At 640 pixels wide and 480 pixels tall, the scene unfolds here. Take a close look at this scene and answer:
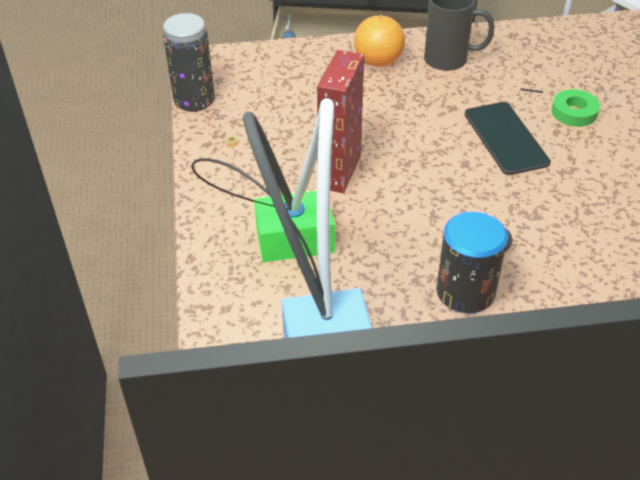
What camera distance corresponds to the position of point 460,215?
1.026 meters

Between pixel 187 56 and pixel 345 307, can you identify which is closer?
pixel 345 307

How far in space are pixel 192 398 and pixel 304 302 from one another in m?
0.268

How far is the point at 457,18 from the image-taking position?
1346mm

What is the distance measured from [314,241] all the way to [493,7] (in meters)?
2.393

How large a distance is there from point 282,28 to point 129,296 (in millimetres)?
1048

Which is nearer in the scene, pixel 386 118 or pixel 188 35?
pixel 188 35

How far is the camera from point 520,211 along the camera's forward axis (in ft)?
3.896

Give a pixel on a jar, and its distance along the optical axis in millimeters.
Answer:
(189, 62), 1274 millimeters

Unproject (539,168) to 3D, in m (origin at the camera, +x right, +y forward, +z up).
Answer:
(0.314, 1.244, 0.102)

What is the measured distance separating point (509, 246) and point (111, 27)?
2.419m

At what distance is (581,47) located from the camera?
1.459 meters

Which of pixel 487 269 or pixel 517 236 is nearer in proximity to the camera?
pixel 487 269

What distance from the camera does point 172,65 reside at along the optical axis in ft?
4.221

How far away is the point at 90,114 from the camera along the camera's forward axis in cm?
281.6

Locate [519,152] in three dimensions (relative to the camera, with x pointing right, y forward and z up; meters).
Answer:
(0.289, 1.260, 0.127)

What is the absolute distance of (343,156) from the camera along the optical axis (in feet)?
3.821

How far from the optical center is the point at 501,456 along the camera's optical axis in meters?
0.791

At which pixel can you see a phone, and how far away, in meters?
(507, 138), 1.283 meters
